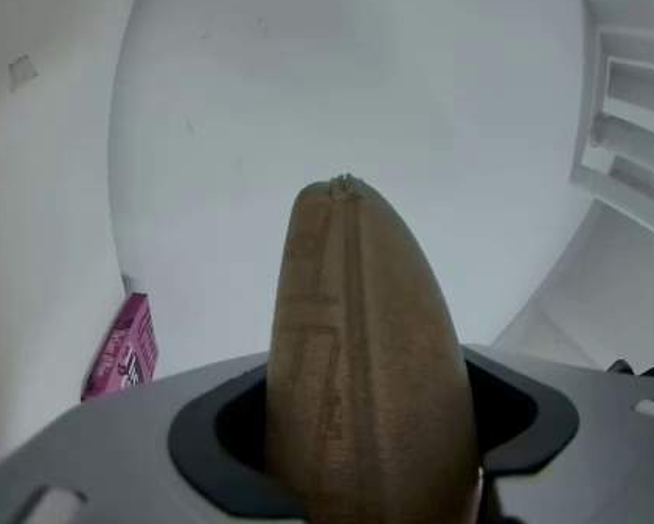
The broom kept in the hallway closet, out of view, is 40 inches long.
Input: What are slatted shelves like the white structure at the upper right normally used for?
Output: They are normally used for storing or displaying things.
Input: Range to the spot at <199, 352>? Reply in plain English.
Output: Close to 601 mm.
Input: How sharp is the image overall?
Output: Somewhat soft and blurry
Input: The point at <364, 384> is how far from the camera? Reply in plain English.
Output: Roughly 67 mm.
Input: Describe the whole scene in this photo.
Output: A tall brown, tapered object with a seam-like line down its middle rises in the foreground, framed by grey and black gripper parts. Behind it is a plain pale surface, with a small pink-purple box-like item at the left. A white slatted structure is visible at the upper right.
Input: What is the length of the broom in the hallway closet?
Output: 40 inches
